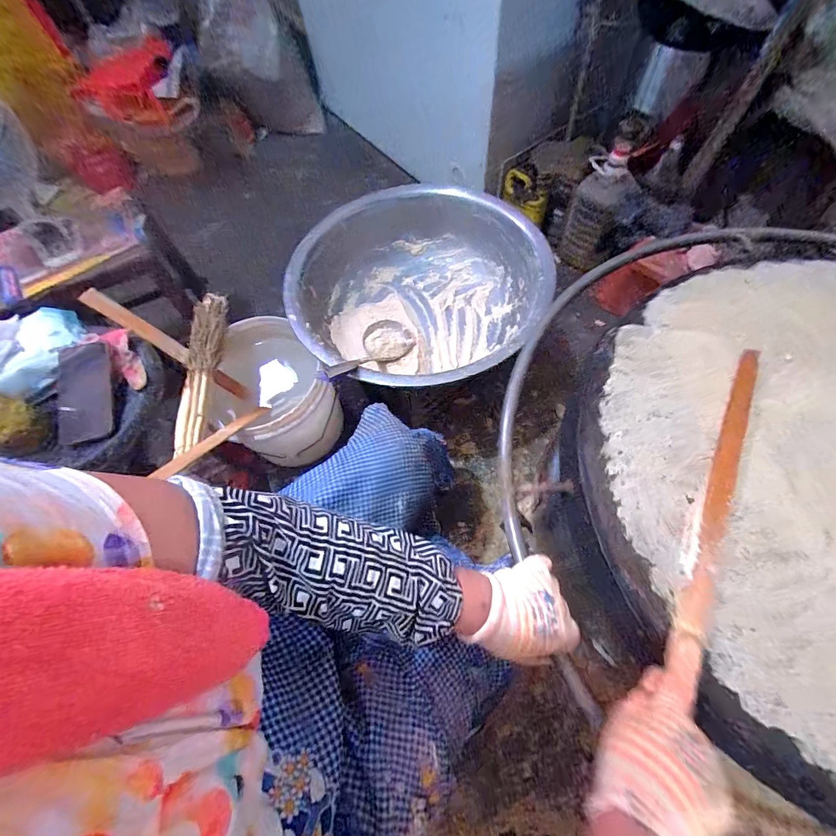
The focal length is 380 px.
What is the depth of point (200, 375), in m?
0.672
